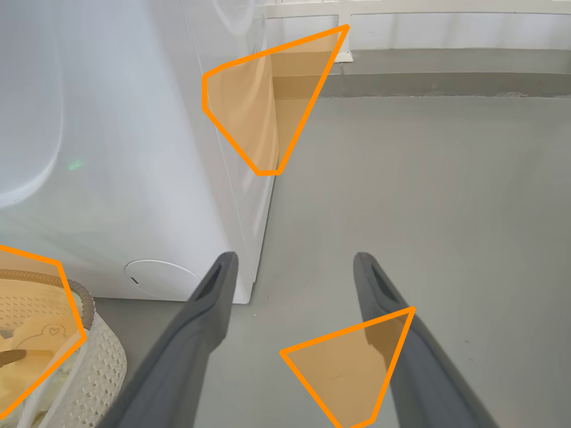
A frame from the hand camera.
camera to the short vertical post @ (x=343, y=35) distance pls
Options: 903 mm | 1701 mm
903 mm
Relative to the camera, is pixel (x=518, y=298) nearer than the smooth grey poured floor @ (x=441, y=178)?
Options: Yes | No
Yes
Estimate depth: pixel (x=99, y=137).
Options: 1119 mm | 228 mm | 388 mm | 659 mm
228 mm
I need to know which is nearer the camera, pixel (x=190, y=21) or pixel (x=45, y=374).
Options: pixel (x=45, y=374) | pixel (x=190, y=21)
pixel (x=190, y=21)
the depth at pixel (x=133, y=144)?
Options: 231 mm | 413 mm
231 mm
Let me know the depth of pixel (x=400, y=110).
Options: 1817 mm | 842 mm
842 mm
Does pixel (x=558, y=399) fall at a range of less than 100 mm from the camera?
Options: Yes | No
No
